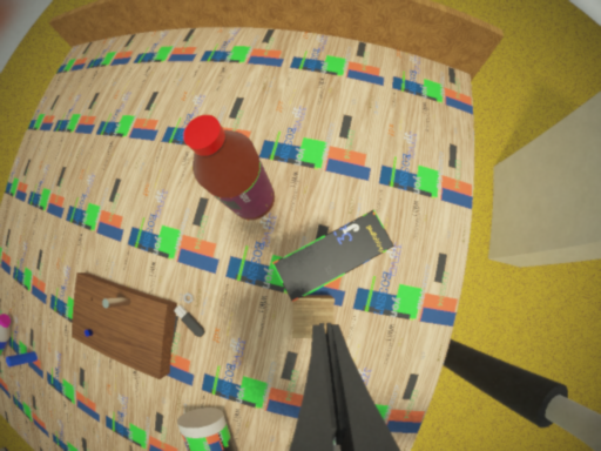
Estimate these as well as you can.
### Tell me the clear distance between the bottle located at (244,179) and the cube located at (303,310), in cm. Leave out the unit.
11.1

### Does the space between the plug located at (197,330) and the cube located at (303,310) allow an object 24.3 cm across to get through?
no

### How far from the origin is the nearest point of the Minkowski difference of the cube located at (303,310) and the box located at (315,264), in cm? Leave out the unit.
1.0

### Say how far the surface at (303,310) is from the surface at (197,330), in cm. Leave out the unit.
15.1

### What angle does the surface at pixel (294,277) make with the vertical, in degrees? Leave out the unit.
90

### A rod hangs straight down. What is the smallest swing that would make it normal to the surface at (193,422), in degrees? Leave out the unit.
89

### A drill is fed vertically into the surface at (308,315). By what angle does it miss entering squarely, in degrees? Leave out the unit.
0

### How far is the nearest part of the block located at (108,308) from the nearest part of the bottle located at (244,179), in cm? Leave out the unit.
15.1

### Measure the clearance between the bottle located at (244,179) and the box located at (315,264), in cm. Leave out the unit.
8.0

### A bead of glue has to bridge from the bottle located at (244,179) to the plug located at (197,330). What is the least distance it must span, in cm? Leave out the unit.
14.8

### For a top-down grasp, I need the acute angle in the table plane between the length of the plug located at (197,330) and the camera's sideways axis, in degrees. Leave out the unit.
43

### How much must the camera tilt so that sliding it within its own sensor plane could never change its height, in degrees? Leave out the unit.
10

